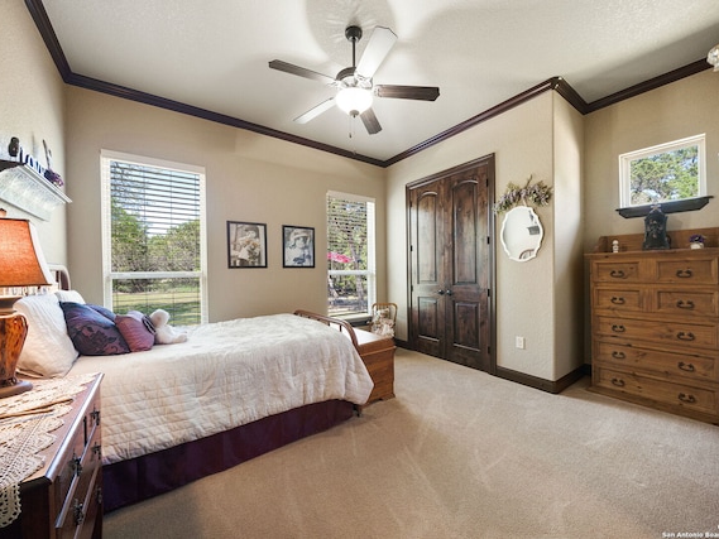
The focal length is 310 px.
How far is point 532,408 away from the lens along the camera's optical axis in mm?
2612

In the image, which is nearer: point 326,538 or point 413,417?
point 326,538

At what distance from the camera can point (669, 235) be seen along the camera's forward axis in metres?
2.78

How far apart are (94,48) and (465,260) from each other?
3.94 metres

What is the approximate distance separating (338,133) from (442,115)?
1289 mm

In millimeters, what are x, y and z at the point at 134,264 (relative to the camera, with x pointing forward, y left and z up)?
(3051, 2171, 47)

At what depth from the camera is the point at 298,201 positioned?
402cm

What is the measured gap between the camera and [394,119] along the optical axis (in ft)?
11.7

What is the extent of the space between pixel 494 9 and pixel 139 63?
2.80 metres

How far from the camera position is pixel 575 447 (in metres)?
2.04

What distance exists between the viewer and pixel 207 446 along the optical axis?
6.18 ft

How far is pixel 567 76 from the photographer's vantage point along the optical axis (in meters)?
2.79

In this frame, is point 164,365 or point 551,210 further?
point 551,210

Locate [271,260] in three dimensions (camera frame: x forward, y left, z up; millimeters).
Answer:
(3795, 1066, 106)

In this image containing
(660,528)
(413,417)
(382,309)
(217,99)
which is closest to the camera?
(660,528)

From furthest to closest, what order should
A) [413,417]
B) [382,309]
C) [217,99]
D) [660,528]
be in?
[382,309]
[217,99]
[413,417]
[660,528]

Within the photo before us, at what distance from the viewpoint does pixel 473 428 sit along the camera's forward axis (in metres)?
2.31

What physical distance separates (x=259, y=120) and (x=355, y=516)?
3.76m

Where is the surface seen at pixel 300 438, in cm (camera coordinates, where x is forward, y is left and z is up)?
(223, 42, -122)

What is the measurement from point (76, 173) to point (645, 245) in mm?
5105

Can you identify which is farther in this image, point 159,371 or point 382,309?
point 382,309

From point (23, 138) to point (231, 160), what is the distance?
1.83 metres

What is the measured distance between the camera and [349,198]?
455cm
